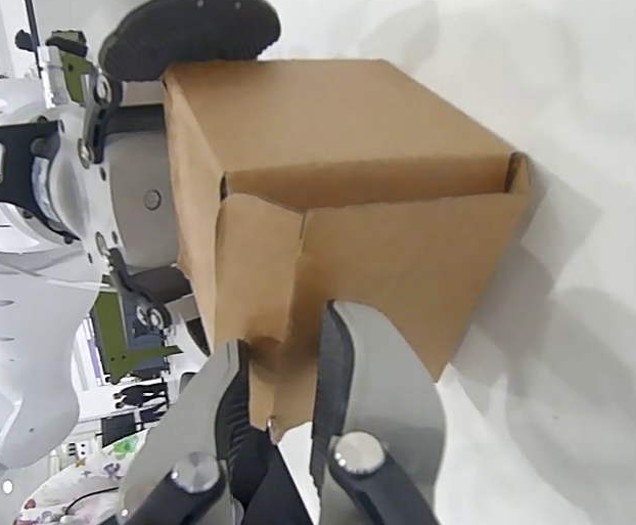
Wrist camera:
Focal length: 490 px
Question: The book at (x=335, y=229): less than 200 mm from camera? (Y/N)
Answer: I'd need a view that shows the book, and this one doesn't.

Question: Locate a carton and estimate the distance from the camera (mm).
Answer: (x=368, y=147), 127 mm

